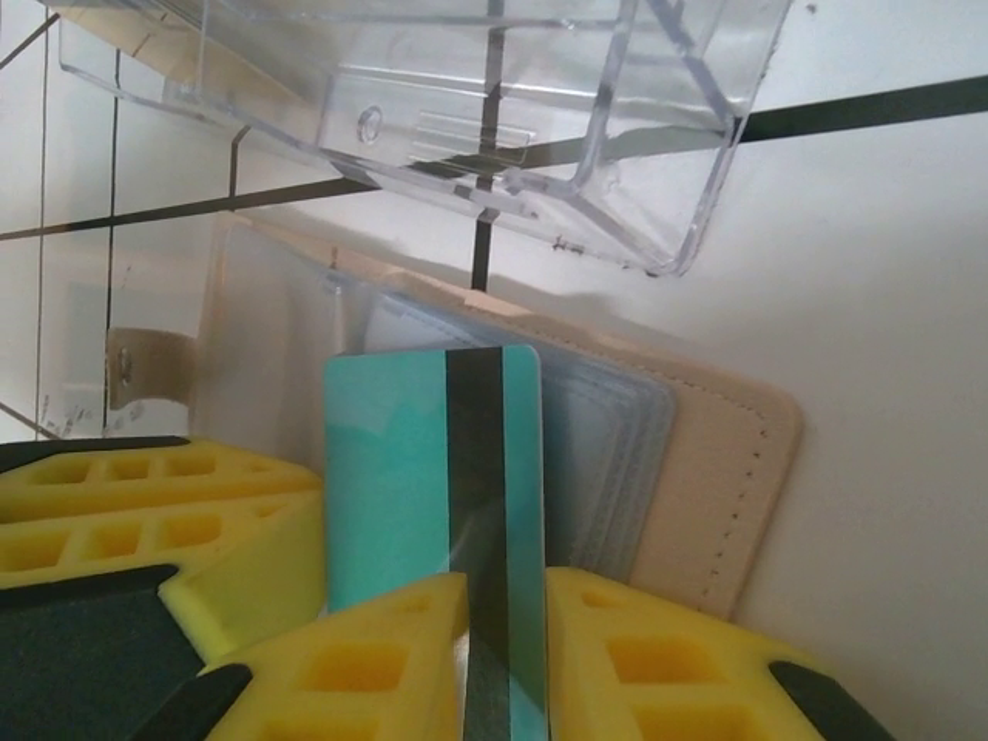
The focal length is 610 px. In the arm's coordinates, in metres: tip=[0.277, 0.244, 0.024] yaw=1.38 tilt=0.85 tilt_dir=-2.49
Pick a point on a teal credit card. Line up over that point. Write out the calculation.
Teal credit card: at (409, 465)
Where the gripper would land: (507, 602)
Error right in the image ≈ -0.019 m
Error up in the image ≈ 0.020 m
Image right, in the arm's axes = (cos(yaw), sin(yaw)) = (cos(1.38), sin(1.38)) = (0.190, 0.982)
Image up, in the arm's axes = (-sin(yaw), cos(yaw)) = (-0.982, 0.190)
Move = error right * image right + error up * image up = -0.019 * (0.190, 0.982) + 0.020 * (-0.982, 0.190) = (-0.023, -0.015) m
Goal = tip + move = (0.277, 0.244) + (-0.023, -0.015) = (0.254, 0.229) m
Length of the move = sqrt((-0.023)^2 + (-0.015)^2) = 0.027 m
Lined up already (within 0.02 m)? 0.027 >= 0.02, so no
